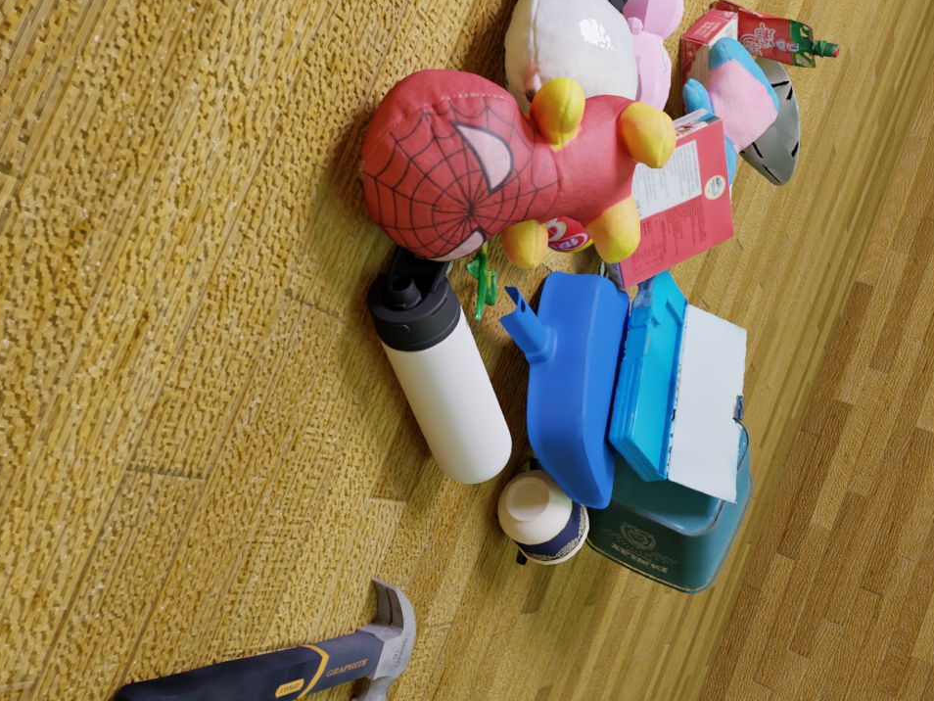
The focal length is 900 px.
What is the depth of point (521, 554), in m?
1.04
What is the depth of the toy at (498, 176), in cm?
61.2
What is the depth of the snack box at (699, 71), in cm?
110.6
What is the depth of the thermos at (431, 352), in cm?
72.0
